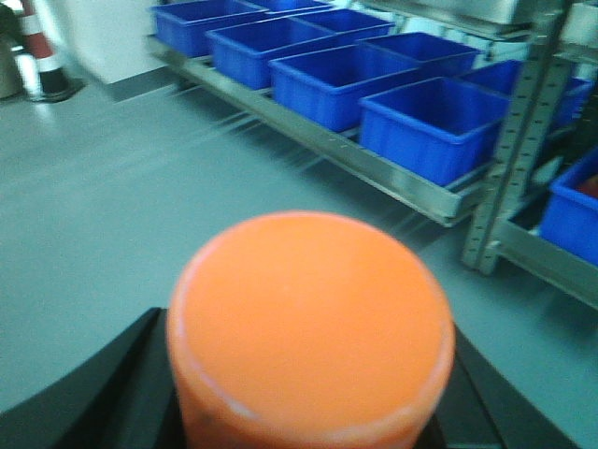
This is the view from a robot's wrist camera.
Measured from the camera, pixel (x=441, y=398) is 8.2 centimetres away.
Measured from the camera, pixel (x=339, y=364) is 7.5 centimetres away.
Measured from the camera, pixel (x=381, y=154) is 147.0 centimetres away.
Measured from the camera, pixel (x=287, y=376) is 7.3 centimetres away.
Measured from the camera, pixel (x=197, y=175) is 199.3 centimetres away.
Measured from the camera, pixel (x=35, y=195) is 188.4 centimetres away.
